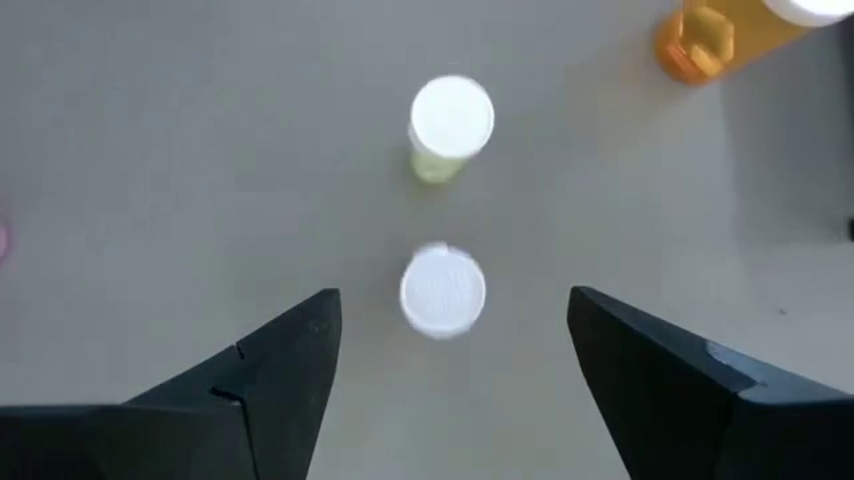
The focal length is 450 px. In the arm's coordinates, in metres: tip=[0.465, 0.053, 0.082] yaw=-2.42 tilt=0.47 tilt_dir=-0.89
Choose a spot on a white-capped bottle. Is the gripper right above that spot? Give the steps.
White-capped bottle: at (443, 290)
Where the gripper would land: (471, 315)
Error right in the picture: about -0.008 m
Error up in the picture: about 0.007 m
Picture right, in the arm's axes = (cos(yaw), sin(yaw)) = (cos(-2.42), sin(-2.42)) = (-0.751, -0.661)
Picture up, in the arm's axes = (-sin(yaw), cos(yaw)) = (0.661, -0.751)
Move = error right * picture right + error up * picture up = -0.008 * (-0.751, -0.661) + 0.007 * (0.661, -0.751) = (0.011, 0.000) m
New position = tip + move = (0.465, 0.053) + (0.011, 0.000) = (0.476, 0.053) m
Length of the move = sqrt(0.011^2 + 0.000^2) = 0.011 m
Lined up (within 0.02 m)? 0.011 < 0.02, so yes
